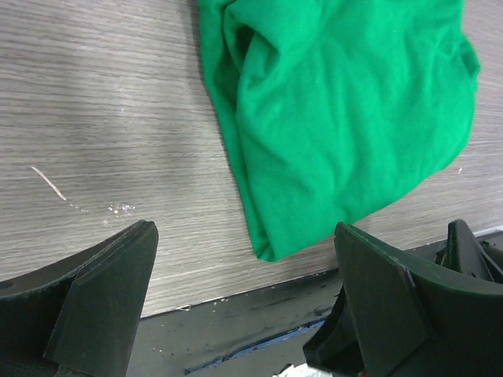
Prompt: Compute the distance from the fingertips to the green cloth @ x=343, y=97. I need it in centimeters.
Response: ~12.0 cm.

